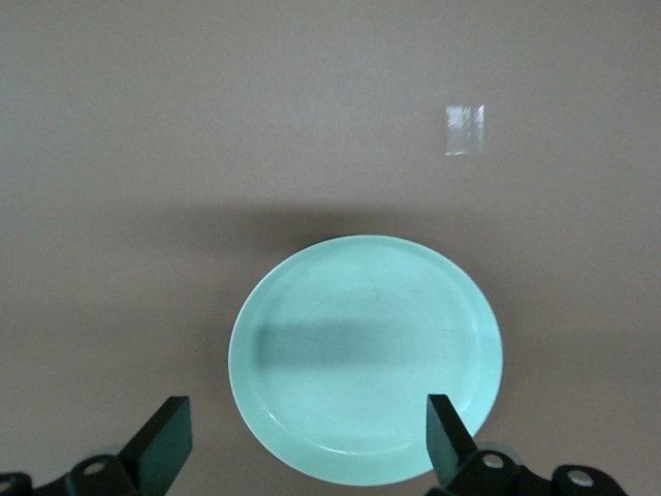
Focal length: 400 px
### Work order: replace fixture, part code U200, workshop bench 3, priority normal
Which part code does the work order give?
U200

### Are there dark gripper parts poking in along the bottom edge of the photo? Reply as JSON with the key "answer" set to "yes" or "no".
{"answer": "yes"}

### Give the depth of the spot at pixel [501, 409] relative to the camera.
approx. 298 millimetres

### What's the straight distance from the green plate near [364, 357] over to the spot at pixel [40, 407]?
approx. 246 millimetres

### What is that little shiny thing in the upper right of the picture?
A clear strip, like tape

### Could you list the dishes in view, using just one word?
Plate

### What's the camera depth reading for the spot at pixel [11, 292]?
approx. 279 millimetres

